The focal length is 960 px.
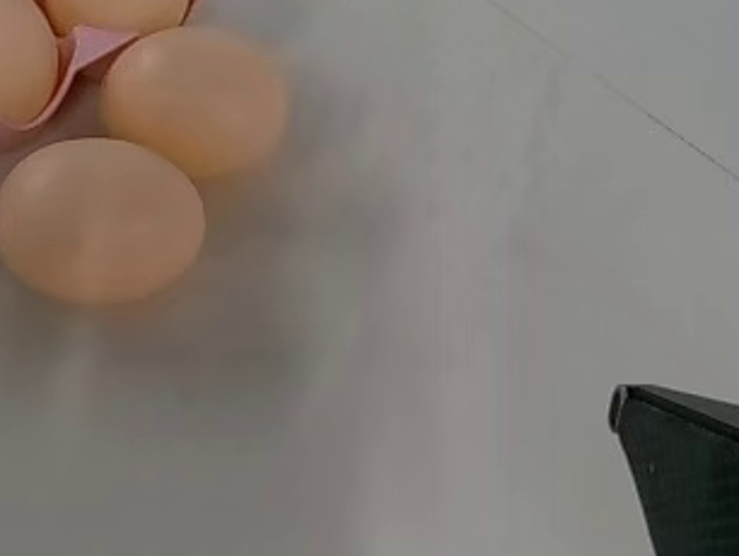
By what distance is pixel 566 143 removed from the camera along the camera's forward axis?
0.947 feet

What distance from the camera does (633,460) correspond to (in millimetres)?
104

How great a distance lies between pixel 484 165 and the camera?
27.7 cm

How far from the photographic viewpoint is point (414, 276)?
246mm

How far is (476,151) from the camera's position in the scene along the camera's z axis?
280mm

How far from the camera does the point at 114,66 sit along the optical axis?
249mm

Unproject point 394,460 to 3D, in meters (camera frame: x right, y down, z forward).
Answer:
(0.005, 0.040, 0.210)

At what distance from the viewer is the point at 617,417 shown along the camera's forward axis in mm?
110

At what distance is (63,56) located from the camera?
0.816ft

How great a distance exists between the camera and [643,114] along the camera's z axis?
0.302m
